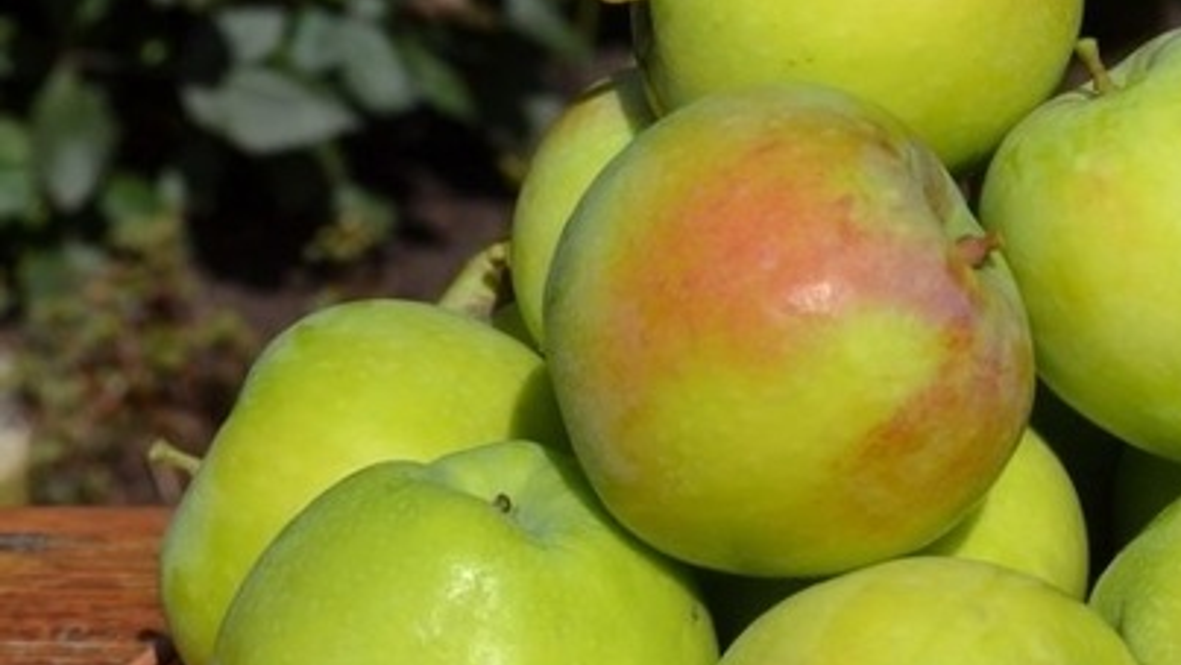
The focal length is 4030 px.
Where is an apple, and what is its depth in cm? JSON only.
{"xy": [786, 338], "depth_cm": 58.4}
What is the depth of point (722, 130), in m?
0.603
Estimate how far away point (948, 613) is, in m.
0.575
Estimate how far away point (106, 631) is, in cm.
75.3
